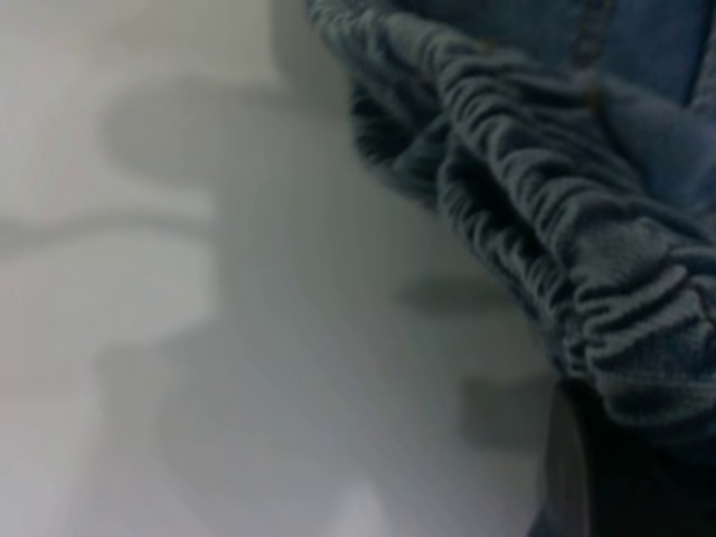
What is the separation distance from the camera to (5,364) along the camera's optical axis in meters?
0.184

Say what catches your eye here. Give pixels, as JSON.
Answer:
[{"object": "gathered elastic waistband", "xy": [538, 214]}]

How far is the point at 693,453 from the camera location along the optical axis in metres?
0.100

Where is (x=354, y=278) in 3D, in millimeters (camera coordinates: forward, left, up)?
(205, 4, 0)

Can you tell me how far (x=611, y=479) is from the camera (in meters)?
0.094

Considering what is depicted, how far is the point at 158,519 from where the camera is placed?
0.193 metres

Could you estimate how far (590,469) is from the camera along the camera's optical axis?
0.321 feet

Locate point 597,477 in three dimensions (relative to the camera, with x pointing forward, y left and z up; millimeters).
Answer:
(95, -32, -28)

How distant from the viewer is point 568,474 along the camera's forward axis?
113mm

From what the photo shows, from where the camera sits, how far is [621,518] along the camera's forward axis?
85 mm

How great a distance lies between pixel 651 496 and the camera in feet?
0.300
